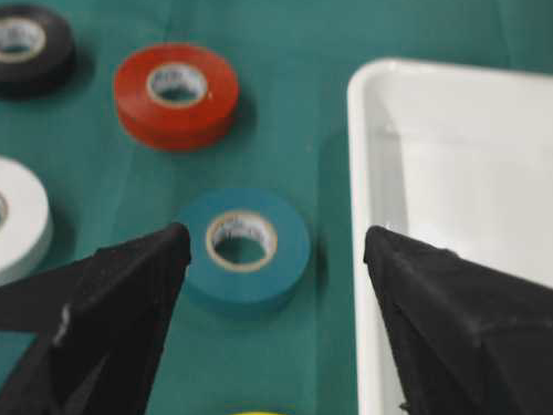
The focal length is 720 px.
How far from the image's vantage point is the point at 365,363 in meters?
0.311

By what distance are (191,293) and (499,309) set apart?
0.276m

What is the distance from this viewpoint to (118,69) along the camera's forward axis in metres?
0.434

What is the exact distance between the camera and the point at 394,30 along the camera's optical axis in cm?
51.8

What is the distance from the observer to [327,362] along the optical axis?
35.5 cm

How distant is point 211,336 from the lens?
357 mm

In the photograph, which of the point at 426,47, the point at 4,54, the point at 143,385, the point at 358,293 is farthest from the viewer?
the point at 426,47

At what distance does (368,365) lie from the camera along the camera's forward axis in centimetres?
31.0

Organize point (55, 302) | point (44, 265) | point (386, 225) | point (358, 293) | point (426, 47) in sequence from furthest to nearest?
point (426, 47), point (386, 225), point (44, 265), point (358, 293), point (55, 302)

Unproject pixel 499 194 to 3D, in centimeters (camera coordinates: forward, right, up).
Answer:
(43.1, 13.5, 0.8)

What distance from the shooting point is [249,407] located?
0.337 meters

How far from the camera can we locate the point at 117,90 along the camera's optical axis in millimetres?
423

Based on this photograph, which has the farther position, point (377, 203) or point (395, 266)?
point (377, 203)

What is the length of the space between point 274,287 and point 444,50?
247mm

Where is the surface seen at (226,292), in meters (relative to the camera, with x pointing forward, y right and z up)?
(0.353, -0.025, -0.042)

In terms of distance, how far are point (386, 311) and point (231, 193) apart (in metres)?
0.259

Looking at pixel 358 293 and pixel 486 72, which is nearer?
pixel 358 293

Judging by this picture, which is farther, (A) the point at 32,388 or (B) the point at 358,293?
(B) the point at 358,293

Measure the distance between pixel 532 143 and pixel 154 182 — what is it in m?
0.241

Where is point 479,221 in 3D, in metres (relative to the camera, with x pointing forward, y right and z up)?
(0.417, 0.118, -0.008)

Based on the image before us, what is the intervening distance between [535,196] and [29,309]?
38.8 cm

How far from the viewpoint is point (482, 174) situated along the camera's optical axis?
0.439 metres

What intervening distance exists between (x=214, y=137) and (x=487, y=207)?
0.549 ft
